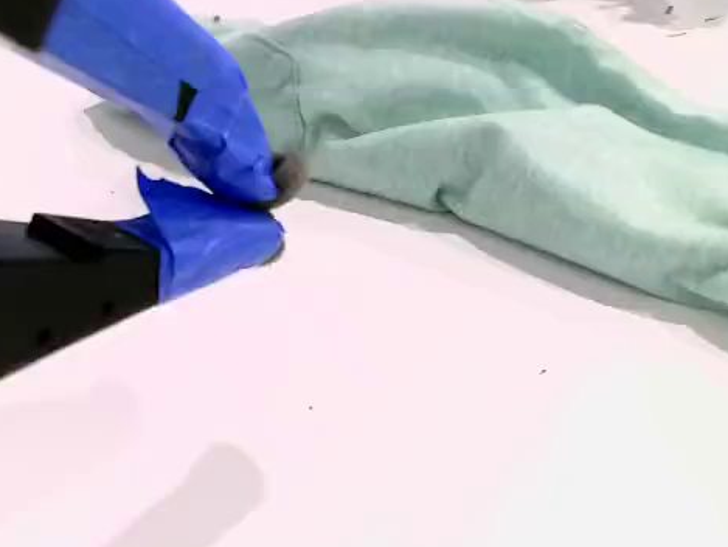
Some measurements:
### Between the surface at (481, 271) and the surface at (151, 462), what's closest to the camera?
The surface at (151, 462)

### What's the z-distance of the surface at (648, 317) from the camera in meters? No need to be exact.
Around 0.17 m

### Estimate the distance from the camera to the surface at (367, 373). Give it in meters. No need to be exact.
Around 0.16 m

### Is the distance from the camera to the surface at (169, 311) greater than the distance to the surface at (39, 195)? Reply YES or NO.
NO

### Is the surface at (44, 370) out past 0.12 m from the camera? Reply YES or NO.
YES

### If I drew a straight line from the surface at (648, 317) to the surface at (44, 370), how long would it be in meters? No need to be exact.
Around 0.15 m

